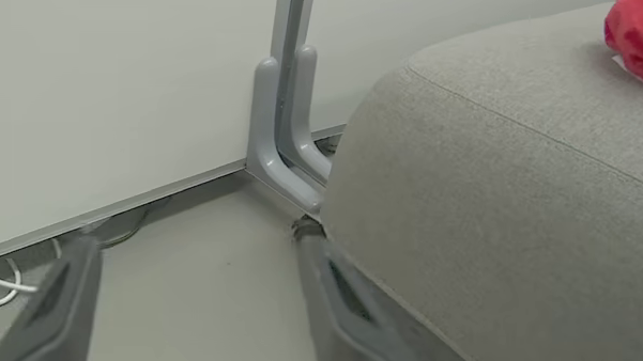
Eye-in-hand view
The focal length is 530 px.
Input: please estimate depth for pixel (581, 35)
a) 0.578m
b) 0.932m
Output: a)
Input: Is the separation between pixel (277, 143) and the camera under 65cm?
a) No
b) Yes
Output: a)
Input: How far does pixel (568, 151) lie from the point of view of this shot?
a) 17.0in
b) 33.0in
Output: a)
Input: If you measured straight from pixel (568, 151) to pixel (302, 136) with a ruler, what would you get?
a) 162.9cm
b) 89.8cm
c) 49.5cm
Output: c)
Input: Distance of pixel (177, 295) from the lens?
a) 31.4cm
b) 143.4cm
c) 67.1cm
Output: c)
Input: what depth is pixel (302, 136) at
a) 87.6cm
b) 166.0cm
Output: a)
